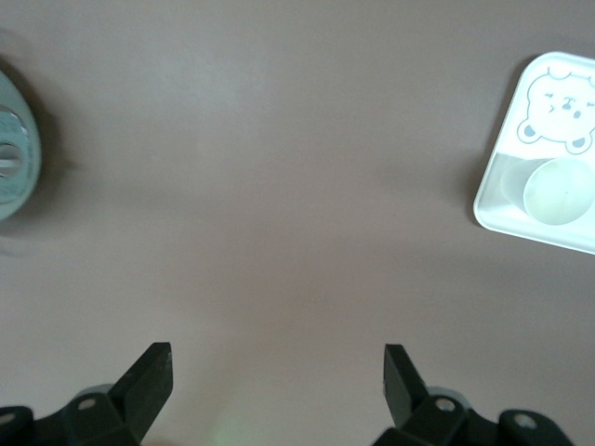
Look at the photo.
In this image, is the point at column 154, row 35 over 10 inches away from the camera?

Yep.

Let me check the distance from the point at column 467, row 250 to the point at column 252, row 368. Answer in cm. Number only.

37.3

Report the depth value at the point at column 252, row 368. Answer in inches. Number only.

22.7

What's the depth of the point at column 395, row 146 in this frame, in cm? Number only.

46.8

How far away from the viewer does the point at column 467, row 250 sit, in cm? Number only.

49.6

